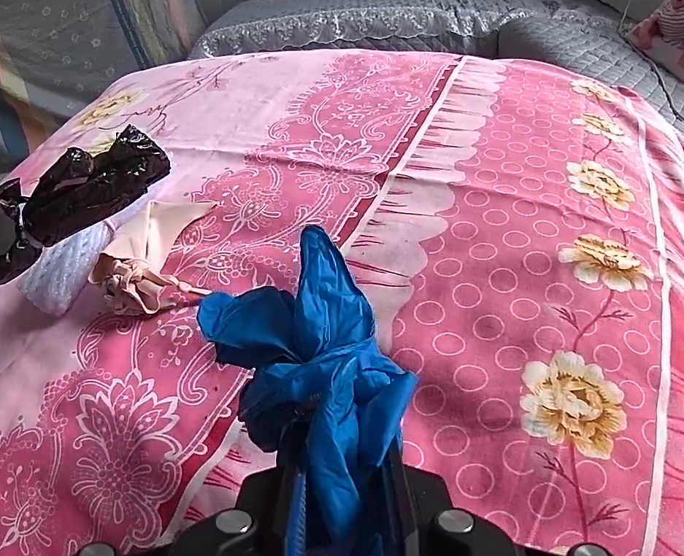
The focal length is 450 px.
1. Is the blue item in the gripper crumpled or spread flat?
Crumpled
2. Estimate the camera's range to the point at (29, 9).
138 cm
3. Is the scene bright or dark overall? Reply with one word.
Bright
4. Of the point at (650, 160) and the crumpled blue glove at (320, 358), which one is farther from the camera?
The point at (650, 160)
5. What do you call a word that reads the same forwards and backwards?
It is called a palindrome.
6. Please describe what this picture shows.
A black gripper holds a bunched-up blue item above a pink patterned bedspread decorated with flowers and circles. To the left lie a shiny black plastic item, a pale knitted-looking item and a knotted beige piece of material. Grey quilted bedding or upholstery can be seen in the background.
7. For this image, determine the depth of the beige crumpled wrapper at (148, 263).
26 cm
